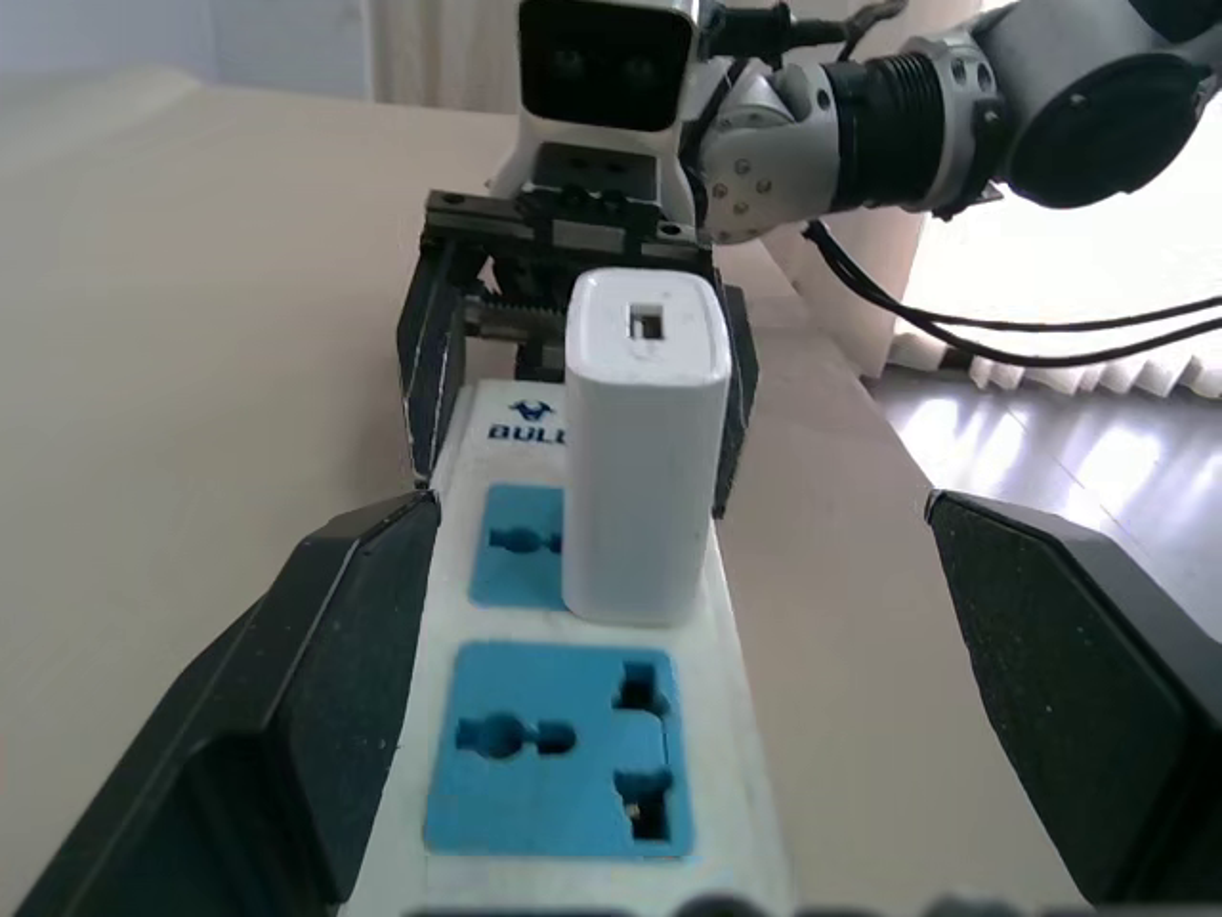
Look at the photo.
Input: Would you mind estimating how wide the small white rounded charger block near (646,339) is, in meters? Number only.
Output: 0.024
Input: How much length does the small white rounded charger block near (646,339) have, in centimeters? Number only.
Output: 6.3
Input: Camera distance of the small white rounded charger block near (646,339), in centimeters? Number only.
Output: 12.2
